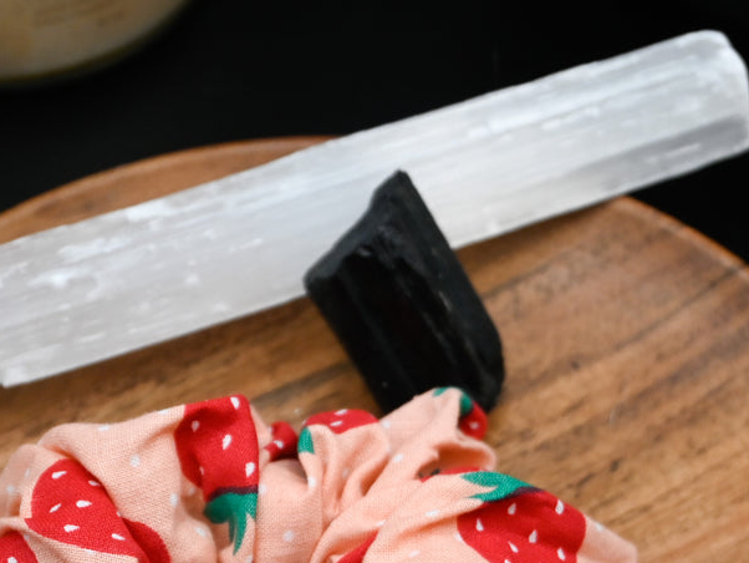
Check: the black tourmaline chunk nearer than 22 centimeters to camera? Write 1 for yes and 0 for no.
0

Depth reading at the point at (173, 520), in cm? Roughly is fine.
41

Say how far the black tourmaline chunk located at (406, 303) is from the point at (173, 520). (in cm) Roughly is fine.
6

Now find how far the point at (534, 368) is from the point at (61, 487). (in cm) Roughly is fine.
9

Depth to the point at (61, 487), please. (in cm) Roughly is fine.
40

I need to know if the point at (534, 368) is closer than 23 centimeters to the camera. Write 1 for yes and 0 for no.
0

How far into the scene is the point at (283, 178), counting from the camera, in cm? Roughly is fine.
45

